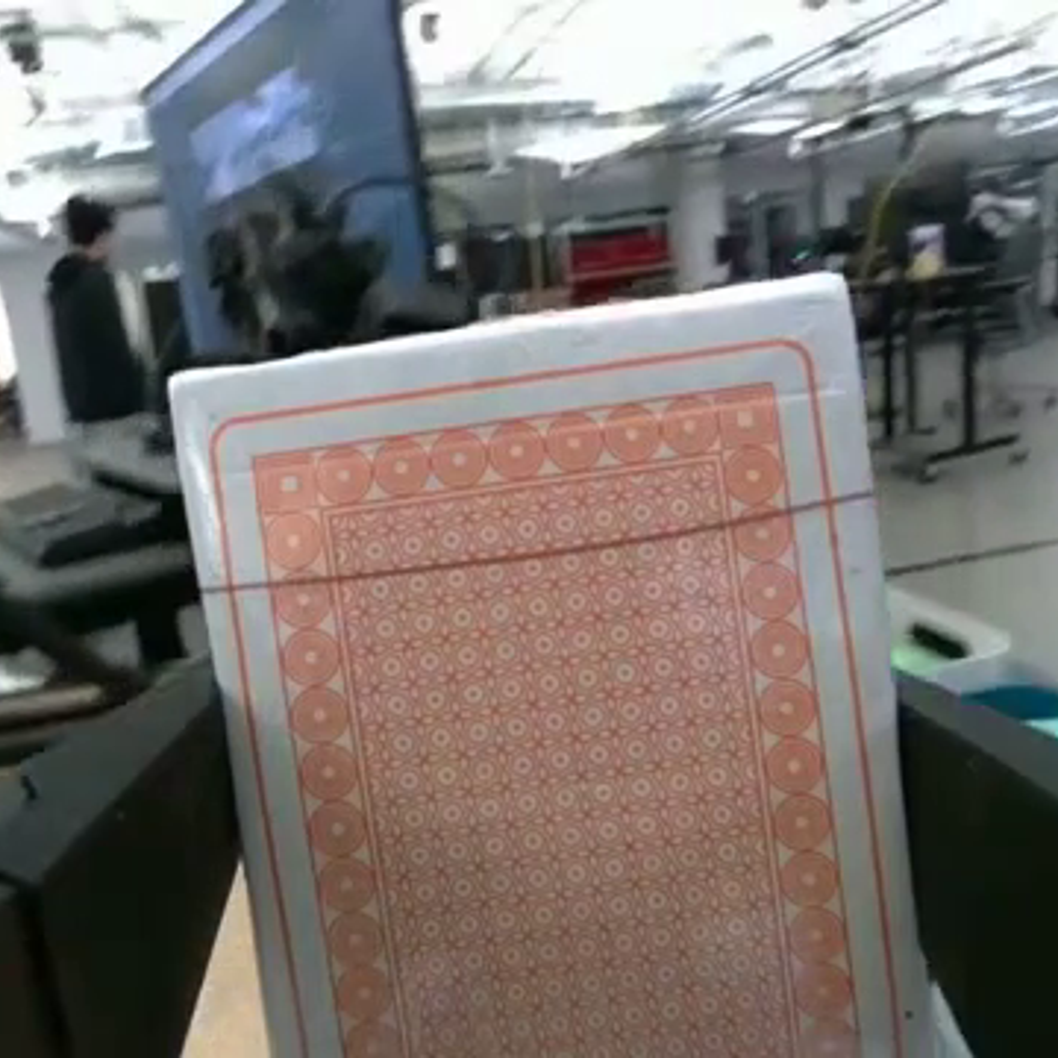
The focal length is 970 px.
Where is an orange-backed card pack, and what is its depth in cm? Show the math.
Position in the image: (536, 530)
Edge pixels: (232, 752), (884, 663)
Apparent span = √((884 - 232)² + (752 - 663)²) = 658 px
Real span ≈ 6.3 cm
Depth = focal length · real span / apparent span = 970 · 6.3 / 658 = 9.3 cm
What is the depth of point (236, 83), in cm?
115.4
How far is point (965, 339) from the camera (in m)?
4.858
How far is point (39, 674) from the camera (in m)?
0.876
